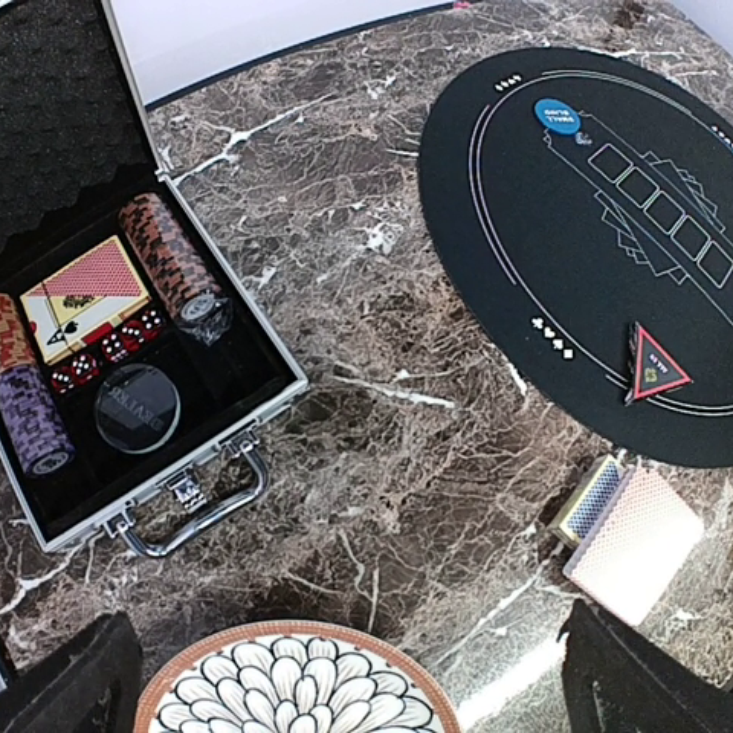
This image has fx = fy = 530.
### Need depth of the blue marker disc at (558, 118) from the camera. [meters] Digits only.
0.451

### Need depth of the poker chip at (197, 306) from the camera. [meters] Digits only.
0.339

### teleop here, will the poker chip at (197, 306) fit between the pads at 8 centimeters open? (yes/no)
yes

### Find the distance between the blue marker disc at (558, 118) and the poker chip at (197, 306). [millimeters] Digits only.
391

